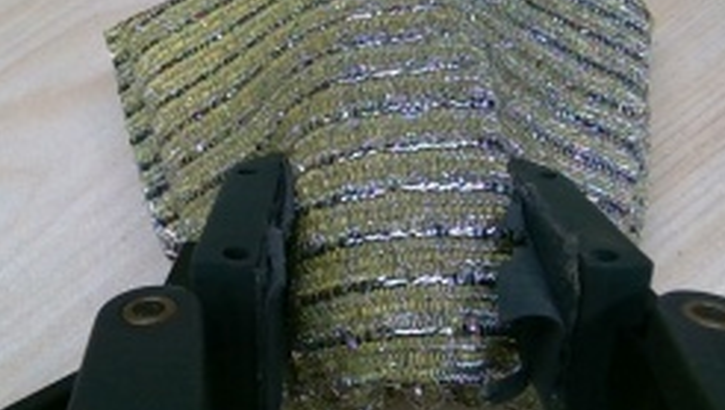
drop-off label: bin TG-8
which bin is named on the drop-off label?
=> the label says bin TG-8.
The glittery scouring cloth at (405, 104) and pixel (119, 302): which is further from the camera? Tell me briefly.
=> The glittery scouring cloth at (405, 104) is farther.
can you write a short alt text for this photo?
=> a black two-fingered gripper pinches a striped, shimmery piece of material over a pale surface.
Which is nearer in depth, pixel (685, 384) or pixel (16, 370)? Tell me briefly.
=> Pixel (685, 384) is in front.
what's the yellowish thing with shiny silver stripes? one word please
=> cloth
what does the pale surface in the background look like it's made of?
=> it looks like light wood or a wood-effect laminate.
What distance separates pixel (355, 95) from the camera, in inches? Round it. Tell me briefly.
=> About 4 inches.
